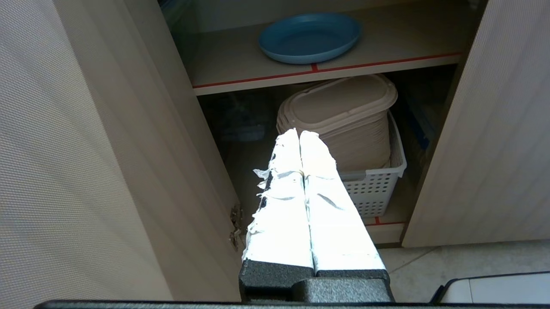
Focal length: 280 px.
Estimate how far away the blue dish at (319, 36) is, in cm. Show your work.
True size ≈ 19.5 cm
Edges: (259, 44), (360, 32)
Size in the image = √((360 − 259)² + (44 − 32)²) = 102 px
Distance = focal length × true size / size in the image = 280 × 19.5 / 102 = 53.5 cm
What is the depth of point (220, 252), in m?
0.570
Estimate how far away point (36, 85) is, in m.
0.214
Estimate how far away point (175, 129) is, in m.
0.416
